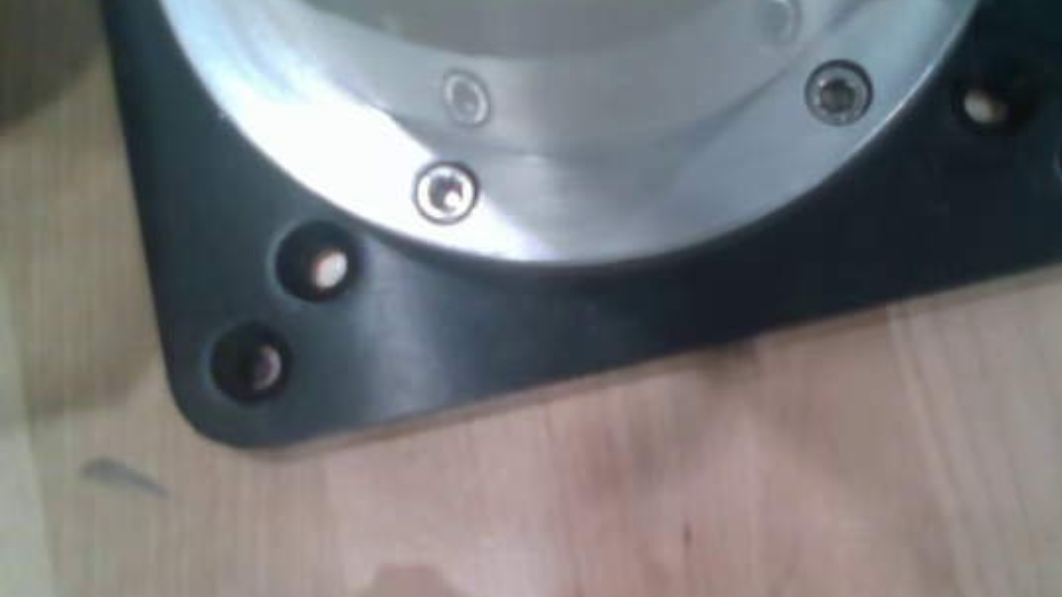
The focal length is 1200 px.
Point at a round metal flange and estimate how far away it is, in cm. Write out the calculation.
Position in the image: (647, 141)
Edges: (198, 75), (932, 75)
Size in the image = 932 - 198 = 734 px
Physical size ≈ 9.9 cm
Depth = focal length * physical size / size in the image = 1200 * 9.9 / 734 = 16.2 cm
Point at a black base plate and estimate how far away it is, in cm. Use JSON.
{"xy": [946, 204], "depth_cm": 16.5}
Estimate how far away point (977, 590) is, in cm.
16.4
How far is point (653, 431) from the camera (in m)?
0.170
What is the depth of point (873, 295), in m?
0.165
